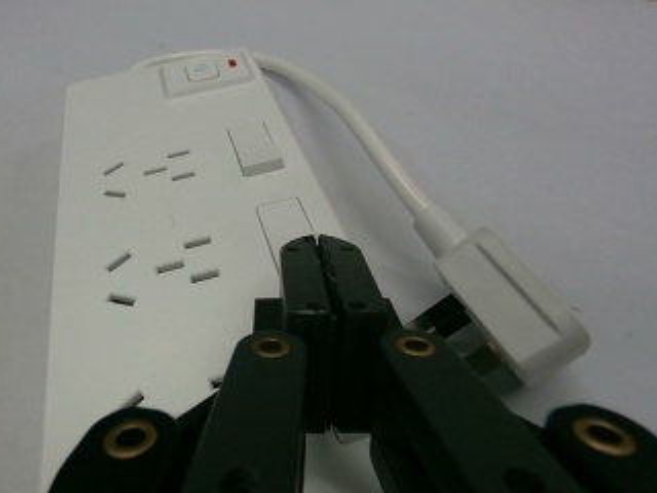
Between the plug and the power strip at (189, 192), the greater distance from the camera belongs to the power strip.
